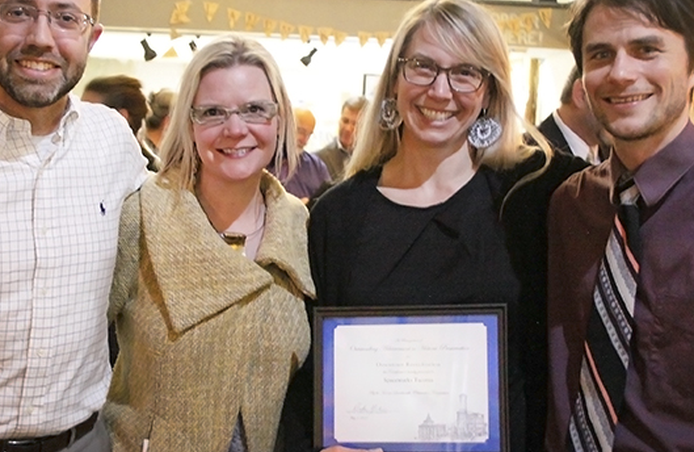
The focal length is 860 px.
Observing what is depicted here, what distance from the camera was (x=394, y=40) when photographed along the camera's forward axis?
2.06 metres

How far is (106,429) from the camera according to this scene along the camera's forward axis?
1971mm

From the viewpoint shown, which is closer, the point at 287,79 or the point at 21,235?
the point at 21,235

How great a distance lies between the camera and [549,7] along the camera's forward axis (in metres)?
8.01

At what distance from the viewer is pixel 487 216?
1.93 metres

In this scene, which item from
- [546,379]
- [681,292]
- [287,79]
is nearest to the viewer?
[681,292]

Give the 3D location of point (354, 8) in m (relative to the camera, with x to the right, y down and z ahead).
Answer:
(0.07, -1.93, 7.64)

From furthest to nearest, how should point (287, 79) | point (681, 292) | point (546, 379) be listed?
point (287, 79) → point (546, 379) → point (681, 292)

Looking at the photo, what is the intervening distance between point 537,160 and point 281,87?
0.63m

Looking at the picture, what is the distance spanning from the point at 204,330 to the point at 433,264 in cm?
52

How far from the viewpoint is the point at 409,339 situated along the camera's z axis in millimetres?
1750

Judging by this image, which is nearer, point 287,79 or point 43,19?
point 43,19

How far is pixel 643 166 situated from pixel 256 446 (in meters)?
0.99

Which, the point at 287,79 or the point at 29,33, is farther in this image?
the point at 287,79

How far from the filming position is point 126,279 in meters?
1.95

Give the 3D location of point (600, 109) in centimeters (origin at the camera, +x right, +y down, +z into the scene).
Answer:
(51, -24, 175)

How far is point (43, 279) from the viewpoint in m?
1.79

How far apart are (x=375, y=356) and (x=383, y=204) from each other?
1.28 feet

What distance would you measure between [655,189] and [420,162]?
564mm

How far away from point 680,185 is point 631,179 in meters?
0.10

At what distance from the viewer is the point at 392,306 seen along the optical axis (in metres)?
1.79

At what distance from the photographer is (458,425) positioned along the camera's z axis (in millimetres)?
1748

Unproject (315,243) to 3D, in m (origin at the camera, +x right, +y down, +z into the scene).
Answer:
(-0.07, 0.04, 1.99)
